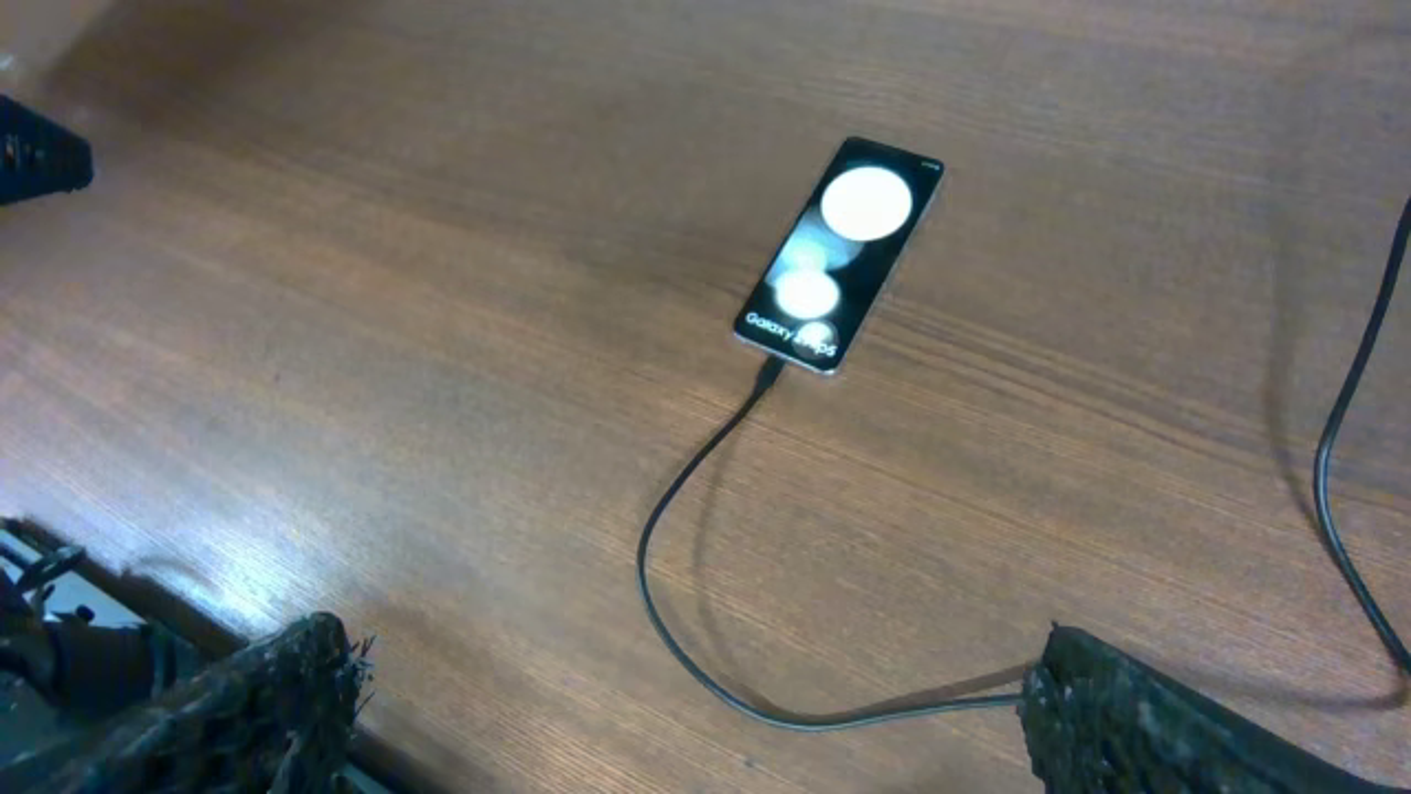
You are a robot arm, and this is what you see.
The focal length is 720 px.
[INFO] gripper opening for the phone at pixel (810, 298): 3 inches
